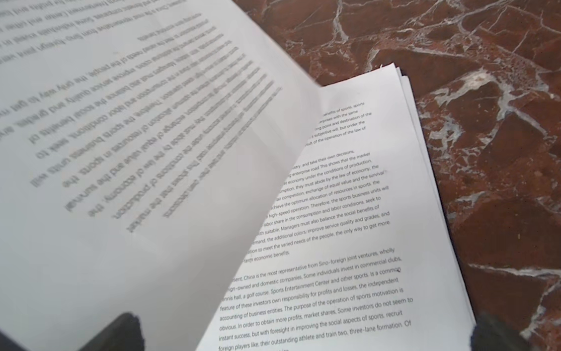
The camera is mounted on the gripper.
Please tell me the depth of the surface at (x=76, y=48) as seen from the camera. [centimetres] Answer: 13.0
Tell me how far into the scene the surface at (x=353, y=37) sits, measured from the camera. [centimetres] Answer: 35.1
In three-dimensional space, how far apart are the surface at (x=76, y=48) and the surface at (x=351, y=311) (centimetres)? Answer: 21.7
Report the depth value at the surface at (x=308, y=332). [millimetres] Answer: 249
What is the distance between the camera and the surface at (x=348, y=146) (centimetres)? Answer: 29.4
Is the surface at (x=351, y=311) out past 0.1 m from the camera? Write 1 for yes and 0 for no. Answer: 1
